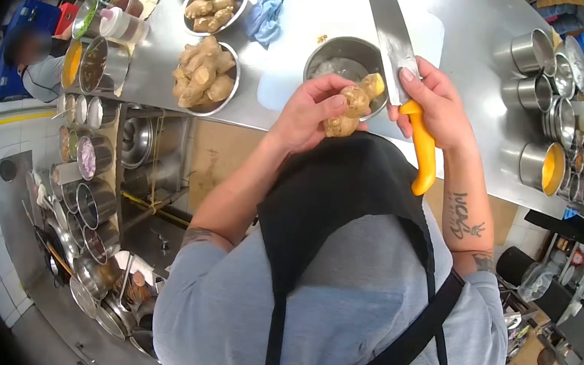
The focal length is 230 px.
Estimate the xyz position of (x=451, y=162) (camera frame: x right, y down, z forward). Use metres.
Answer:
(0.217, -0.025, 0.262)

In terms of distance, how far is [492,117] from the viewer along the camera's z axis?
434mm

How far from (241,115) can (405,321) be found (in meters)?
0.503

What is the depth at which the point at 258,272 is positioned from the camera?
0.643ft

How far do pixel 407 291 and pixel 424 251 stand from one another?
60 millimetres

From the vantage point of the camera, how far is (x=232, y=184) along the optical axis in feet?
1.129

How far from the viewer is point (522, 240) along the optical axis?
4.222ft

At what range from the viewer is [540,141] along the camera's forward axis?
40.4 cm

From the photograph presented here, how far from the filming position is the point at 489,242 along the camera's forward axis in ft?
0.881

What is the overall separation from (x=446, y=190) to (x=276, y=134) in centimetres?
27.1

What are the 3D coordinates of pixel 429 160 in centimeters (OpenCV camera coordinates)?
(18.8, -2.9, 27.7)

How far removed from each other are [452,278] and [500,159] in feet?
1.694

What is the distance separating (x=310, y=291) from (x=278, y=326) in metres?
0.041

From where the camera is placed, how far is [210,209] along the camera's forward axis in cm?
35.3

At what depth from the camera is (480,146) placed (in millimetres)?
462

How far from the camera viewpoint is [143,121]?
0.937m

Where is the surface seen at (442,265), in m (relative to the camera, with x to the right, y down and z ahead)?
(0.163, 0.096, 0.207)
